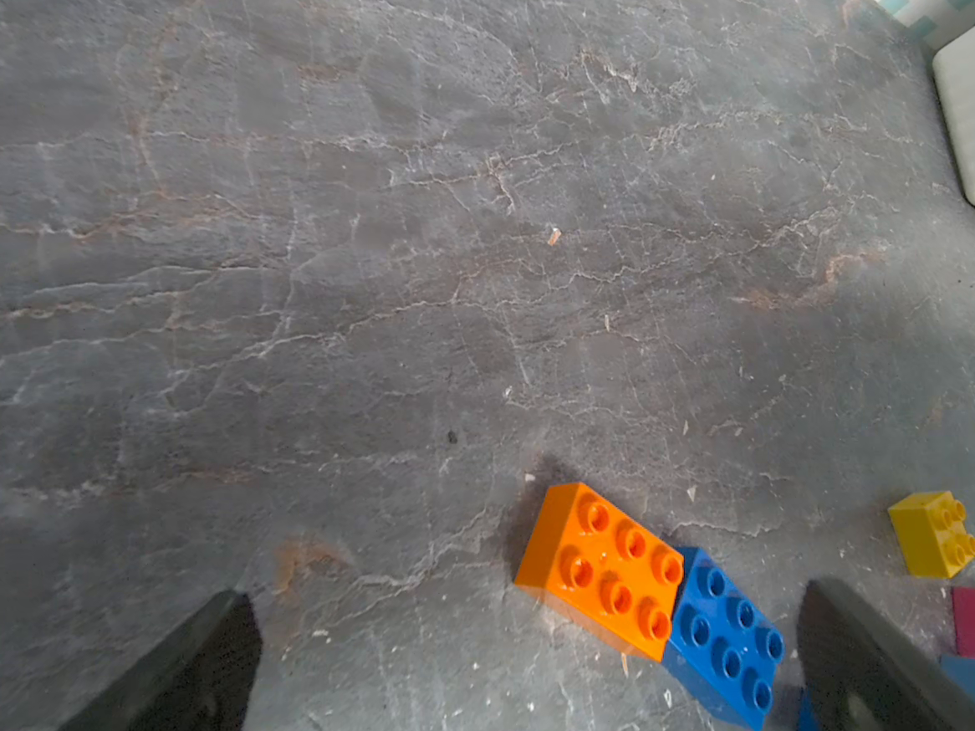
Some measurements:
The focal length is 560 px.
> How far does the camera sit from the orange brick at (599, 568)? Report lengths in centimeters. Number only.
17
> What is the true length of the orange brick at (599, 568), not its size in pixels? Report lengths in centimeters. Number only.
5
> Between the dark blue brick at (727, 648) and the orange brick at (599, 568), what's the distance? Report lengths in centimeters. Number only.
5
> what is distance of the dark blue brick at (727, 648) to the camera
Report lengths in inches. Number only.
7
